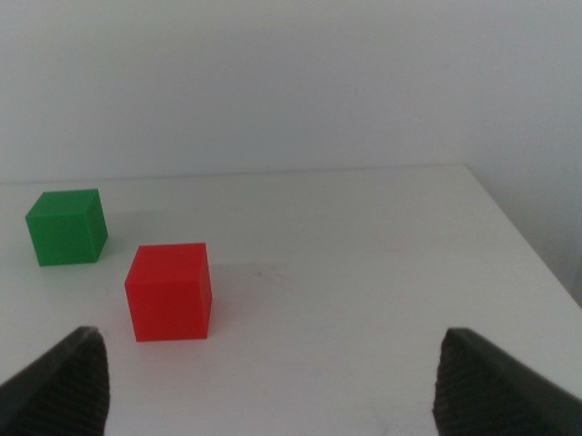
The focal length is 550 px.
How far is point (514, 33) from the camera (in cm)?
57.3
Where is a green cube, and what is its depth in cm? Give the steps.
Position in the image: (68, 227)
Opposite edges: (30, 230), (106, 224)
Size in the image = √((106 - 30)² + (230 - 224)²) = 76 px
Real size ≈ 6.9 cm
Distance from the camera = focal length · real size / size in the image = 550 · 6.9 / 76 = 49.9 cm
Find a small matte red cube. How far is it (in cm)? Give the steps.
Position in the image: (169, 293)
Opposite edges: (166, 245), (171, 339)
Size in the image = √((171 - 166)² + (339 - 245)²) = 94 px
Real size ≈ 6.7 cm
Distance from the camera = focal length · real size / size in the image = 550 · 6.7 / 94 = 39.2 cm
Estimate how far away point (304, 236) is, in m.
0.510
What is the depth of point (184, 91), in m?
0.619
